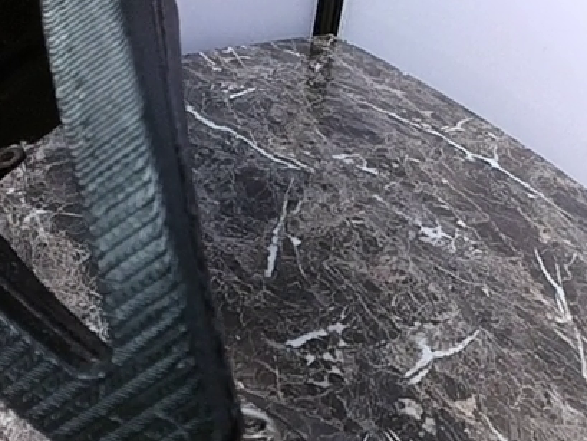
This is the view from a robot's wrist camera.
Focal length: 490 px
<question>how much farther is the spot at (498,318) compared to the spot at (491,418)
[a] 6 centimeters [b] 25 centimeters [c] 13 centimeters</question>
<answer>a</answer>
